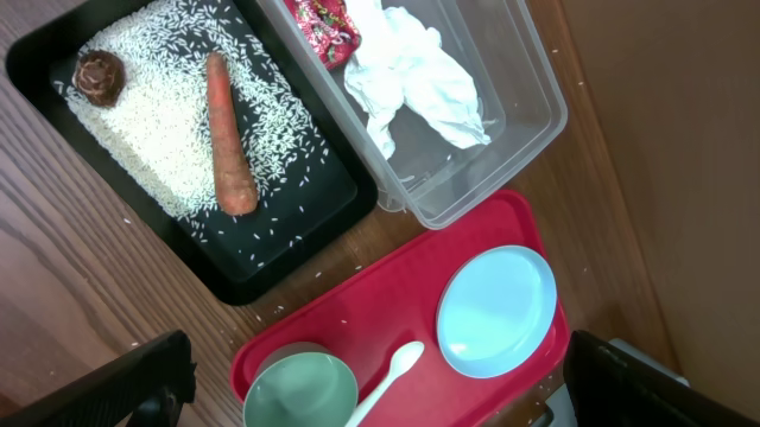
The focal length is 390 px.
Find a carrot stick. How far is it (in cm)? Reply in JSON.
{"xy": [235, 191], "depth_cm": 34.2}
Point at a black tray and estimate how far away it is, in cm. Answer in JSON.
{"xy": [339, 199], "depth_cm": 41.5}
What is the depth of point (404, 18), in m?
0.357
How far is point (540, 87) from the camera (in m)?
0.365
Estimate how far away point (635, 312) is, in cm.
62.6
